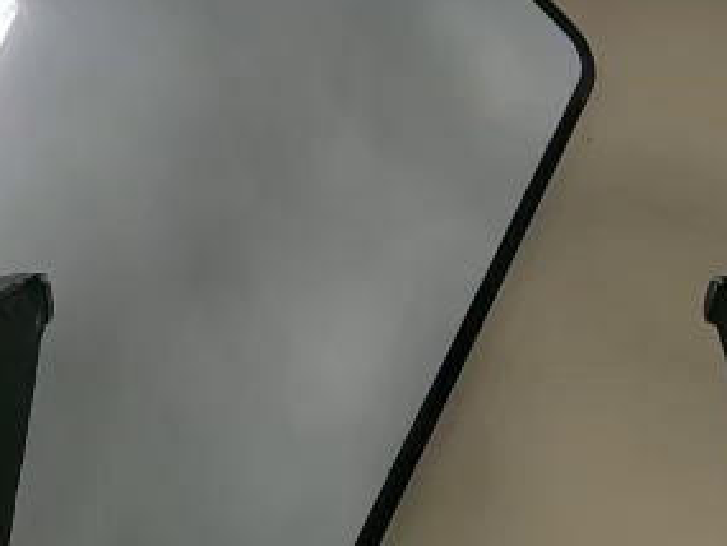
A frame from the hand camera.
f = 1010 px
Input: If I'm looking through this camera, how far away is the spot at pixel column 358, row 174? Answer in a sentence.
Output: The range from the camera to the spot at pixel column 358, row 174 is 8.4 in.
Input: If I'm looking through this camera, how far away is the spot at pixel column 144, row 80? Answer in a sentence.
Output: The range from the camera to the spot at pixel column 144, row 80 is 7.5 in.
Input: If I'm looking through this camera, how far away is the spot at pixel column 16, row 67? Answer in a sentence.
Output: The range from the camera to the spot at pixel column 16, row 67 is 6.9 in.
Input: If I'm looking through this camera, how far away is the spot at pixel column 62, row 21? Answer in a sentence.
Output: The range from the camera to the spot at pixel column 62, row 21 is 7.2 in.
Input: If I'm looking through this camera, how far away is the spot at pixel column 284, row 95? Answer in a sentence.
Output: The range from the camera to the spot at pixel column 284, row 95 is 8.2 in.
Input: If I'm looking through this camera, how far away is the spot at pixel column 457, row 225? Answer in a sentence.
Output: The range from the camera to the spot at pixel column 457, row 225 is 8.8 in.
